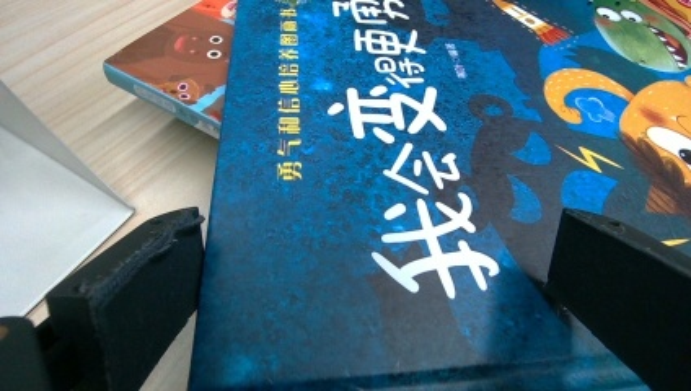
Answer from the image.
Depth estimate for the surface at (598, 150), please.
around 11.6 centimeters
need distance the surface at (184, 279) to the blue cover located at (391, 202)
around 5.3 centimeters
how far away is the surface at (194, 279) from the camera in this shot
around 7.8 centimeters
